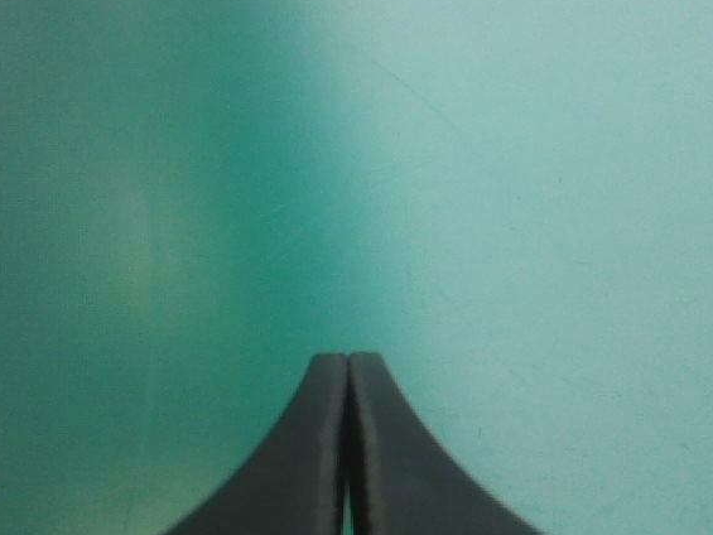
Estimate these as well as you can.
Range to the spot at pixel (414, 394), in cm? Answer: I'd estimate 38.9cm.
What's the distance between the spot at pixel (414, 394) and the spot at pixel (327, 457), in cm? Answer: I get 31.4cm.
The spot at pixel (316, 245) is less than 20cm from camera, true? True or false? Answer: false
